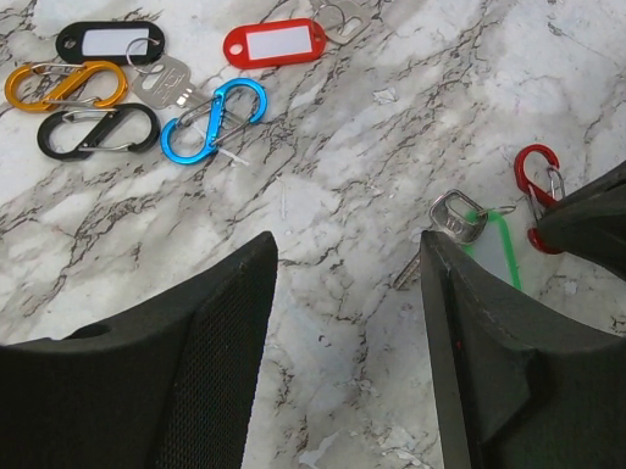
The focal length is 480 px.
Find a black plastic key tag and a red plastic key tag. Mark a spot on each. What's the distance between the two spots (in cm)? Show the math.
Black plastic key tag: pixel (83, 42), depth ≈ 21.9 cm
Red plastic key tag: pixel (287, 42), depth ≈ 22.8 cm
Difference across the image ≈ 9.3 cm
Depth difference = 22.8 - 21.9 = 0.9 cm
Total distance = √(difference across the image² + depth difference²) = √(9.3² + 0.9²) = 9.3 cm
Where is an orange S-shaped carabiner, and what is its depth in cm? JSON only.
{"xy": [83, 72], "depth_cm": 21.3}
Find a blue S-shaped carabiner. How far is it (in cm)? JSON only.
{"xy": [219, 96], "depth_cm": 21.4}
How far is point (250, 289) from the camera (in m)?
0.113
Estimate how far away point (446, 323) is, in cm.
10.0
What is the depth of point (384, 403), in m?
0.197
